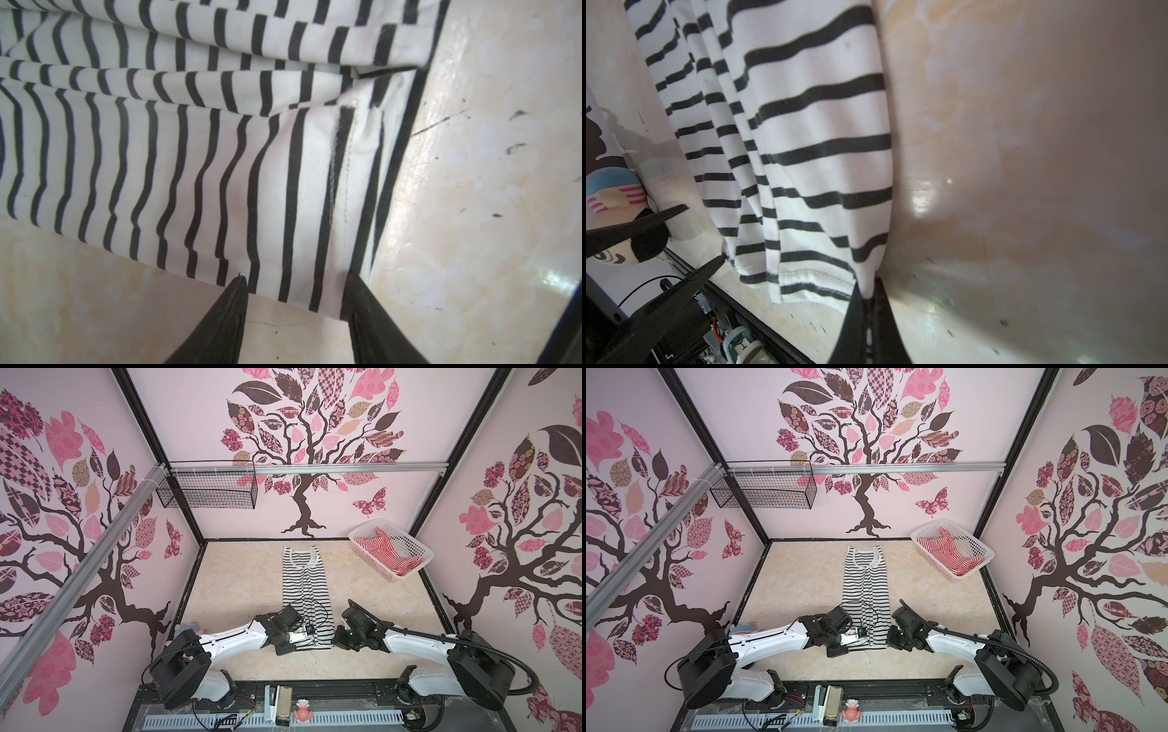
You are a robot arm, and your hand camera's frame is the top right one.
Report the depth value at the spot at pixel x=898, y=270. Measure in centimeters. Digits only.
9.7
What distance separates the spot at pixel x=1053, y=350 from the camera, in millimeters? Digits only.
69
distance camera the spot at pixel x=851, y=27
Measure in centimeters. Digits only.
6.3
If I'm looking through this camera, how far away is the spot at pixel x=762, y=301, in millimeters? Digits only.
219
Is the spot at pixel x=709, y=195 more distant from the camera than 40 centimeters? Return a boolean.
False
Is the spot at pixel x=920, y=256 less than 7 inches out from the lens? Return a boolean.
True
